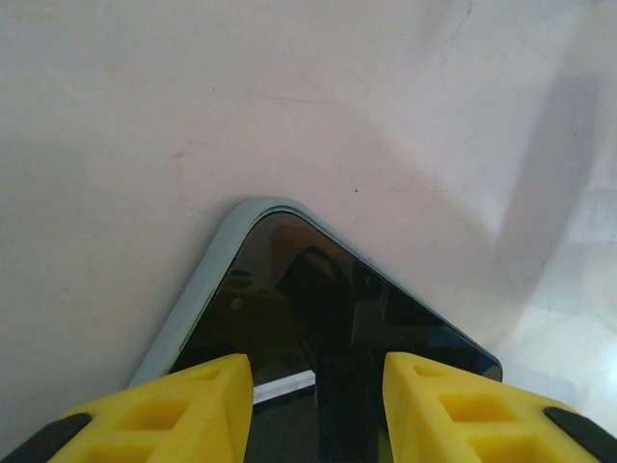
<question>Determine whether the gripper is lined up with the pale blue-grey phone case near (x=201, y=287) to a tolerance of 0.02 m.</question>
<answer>no</answer>
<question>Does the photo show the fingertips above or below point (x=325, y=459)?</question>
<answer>above</answer>
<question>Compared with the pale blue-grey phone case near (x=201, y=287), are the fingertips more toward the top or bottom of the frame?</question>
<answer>bottom</answer>
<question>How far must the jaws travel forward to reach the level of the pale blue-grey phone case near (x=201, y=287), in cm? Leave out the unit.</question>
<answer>0.6</answer>
